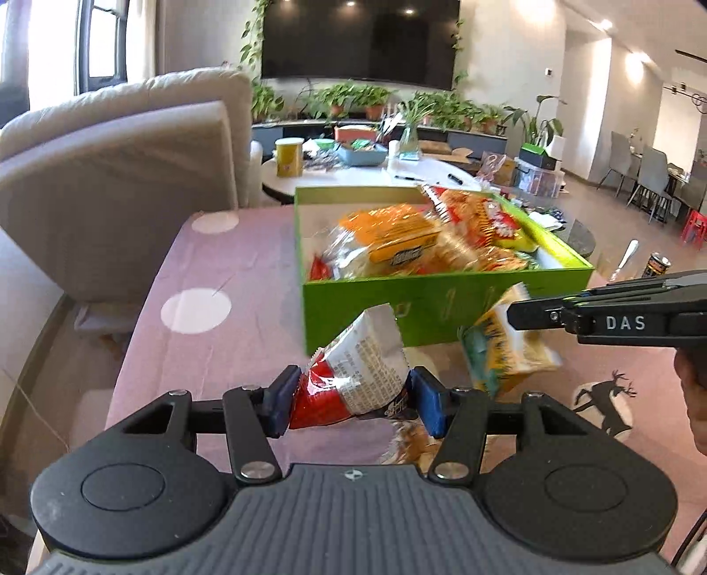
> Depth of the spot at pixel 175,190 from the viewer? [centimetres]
49.6 cm
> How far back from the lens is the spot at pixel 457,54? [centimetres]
220.0 cm
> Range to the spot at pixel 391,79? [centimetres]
224.8 cm
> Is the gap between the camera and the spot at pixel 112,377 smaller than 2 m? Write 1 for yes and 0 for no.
1
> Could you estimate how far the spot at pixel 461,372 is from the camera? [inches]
9.8 in
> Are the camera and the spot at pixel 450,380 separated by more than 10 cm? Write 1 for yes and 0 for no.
1
